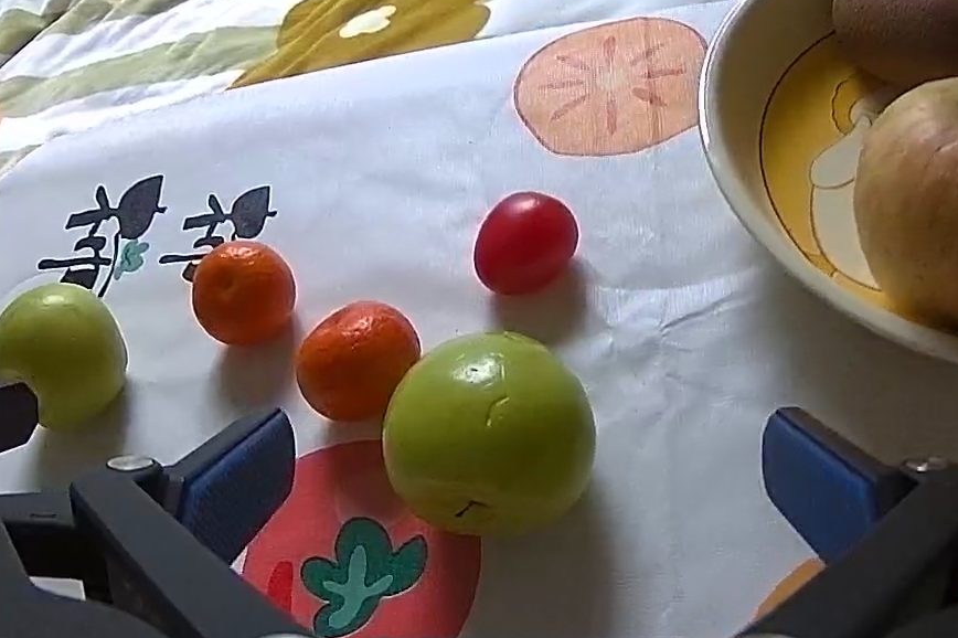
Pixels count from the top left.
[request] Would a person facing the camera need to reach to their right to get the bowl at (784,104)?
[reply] No
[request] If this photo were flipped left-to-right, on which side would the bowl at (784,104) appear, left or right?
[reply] Left
